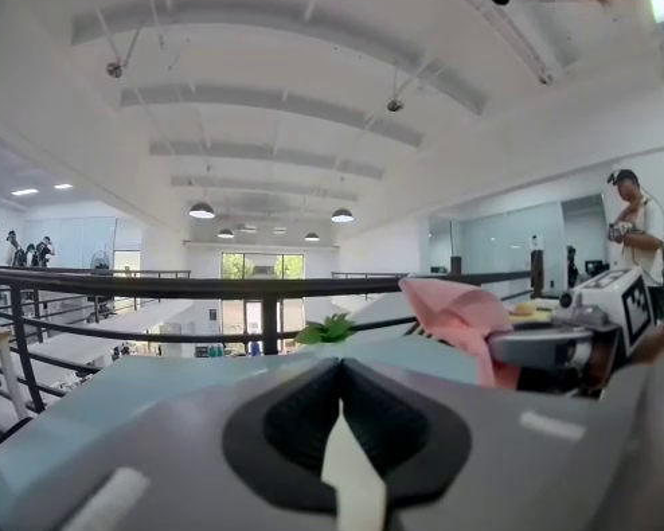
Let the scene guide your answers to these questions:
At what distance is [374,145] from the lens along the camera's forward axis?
4.19m

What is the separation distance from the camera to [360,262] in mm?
6551

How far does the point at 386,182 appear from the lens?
5.47 metres

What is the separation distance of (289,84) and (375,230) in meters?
4.41

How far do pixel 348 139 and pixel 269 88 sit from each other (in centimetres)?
200.2

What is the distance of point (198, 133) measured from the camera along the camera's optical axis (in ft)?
11.24

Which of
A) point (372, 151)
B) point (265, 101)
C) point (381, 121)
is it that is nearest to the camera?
point (265, 101)

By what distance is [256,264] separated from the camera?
6625 mm

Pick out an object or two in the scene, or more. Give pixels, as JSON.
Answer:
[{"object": "cloth", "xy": [459, 319]}]

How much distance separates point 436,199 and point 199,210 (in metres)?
4.96

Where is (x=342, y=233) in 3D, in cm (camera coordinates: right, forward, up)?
(39.4, 781.8, 126.2)

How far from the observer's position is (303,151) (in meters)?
4.53

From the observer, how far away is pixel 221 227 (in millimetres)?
6530

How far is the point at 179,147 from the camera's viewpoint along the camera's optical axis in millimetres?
3634

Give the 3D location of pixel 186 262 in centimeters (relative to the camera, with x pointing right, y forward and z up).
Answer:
(-505.4, 619.3, 6.3)

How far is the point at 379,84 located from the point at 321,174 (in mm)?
3090

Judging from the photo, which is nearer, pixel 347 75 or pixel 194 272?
pixel 347 75

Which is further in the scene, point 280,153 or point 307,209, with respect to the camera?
point 307,209
